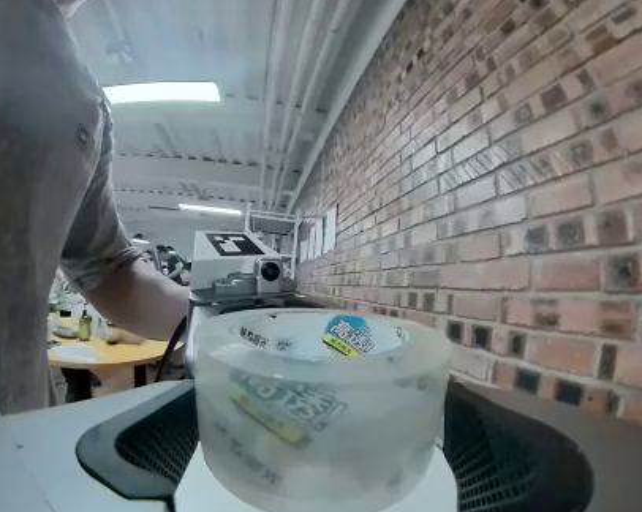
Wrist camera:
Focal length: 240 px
Question: depth of point <473, 81>
Roughly is fine.
Answer: roughly 45 cm

Question: distance camera the tape at pixel <323, 408>
Roughly is fine.
Answer: roughly 5 cm

Question: I'd like the distance from the camera to point <366, 255>. Roughly is fine.
Answer: roughly 97 cm

